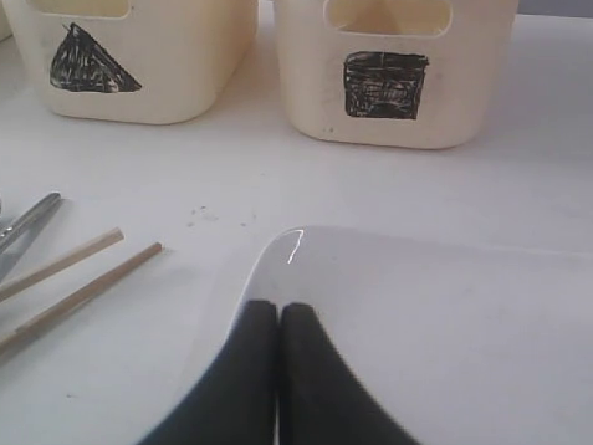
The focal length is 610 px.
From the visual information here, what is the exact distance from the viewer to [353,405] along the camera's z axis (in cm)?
8.3

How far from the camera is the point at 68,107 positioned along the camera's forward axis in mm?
512

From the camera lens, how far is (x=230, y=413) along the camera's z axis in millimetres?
79

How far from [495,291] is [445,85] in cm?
15.2

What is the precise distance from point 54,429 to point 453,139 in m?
0.330

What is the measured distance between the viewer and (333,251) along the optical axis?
383 mm

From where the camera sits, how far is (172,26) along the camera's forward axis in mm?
441

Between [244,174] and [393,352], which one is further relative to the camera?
[244,174]

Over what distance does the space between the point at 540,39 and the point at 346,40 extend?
0.313 metres

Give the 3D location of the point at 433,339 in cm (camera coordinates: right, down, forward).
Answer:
(7.2, 6.2, 33.2)

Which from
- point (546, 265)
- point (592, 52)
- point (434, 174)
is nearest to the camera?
point (546, 265)

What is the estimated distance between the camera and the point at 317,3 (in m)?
0.392

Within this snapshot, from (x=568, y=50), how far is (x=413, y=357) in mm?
424

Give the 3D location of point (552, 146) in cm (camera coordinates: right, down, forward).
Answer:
(19.6, -5.9, 47.5)

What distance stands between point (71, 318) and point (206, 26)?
0.799 ft

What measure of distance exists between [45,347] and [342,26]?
0.289 m

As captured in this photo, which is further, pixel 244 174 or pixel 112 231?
pixel 244 174

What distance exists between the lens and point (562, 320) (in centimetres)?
34.1

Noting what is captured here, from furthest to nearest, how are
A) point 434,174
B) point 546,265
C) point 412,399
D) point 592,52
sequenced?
point 592,52 > point 434,174 > point 546,265 > point 412,399

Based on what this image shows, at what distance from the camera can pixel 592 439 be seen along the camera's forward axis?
288 mm

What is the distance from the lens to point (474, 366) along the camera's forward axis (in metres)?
0.319

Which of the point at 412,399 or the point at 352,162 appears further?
the point at 352,162

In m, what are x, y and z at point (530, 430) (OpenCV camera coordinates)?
(0.106, 0.094, 0.292)
